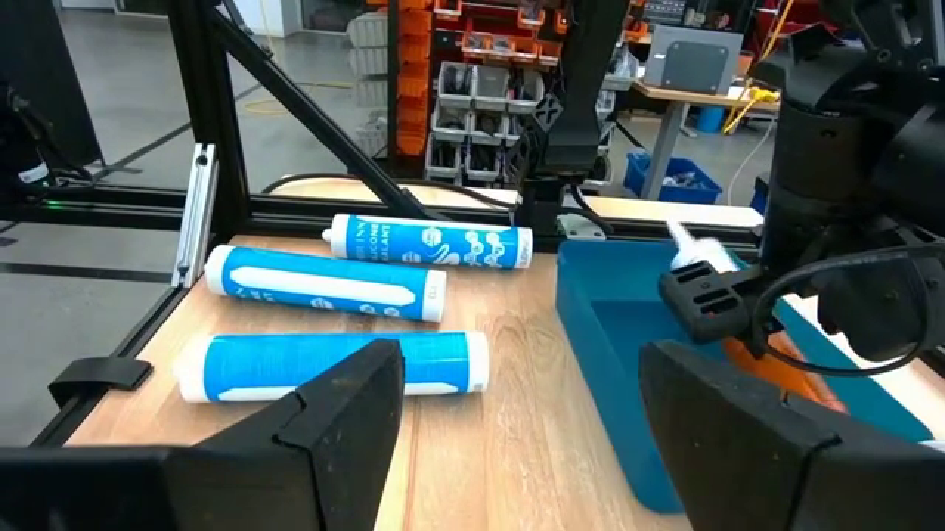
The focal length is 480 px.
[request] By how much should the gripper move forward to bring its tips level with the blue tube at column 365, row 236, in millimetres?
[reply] 381mm
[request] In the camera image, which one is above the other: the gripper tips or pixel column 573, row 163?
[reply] Pixel column 573, row 163
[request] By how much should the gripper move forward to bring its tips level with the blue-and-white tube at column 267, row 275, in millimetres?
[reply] 296mm
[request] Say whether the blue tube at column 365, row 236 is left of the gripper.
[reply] Yes
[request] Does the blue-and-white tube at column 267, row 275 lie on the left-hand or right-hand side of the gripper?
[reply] Left
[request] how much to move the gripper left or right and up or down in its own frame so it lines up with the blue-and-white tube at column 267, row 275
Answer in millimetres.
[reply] Left by 193mm, down by 100mm
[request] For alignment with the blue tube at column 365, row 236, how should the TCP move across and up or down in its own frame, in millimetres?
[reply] Left by 124mm, down by 91mm
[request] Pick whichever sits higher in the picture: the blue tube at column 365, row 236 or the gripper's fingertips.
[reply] The blue tube at column 365, row 236
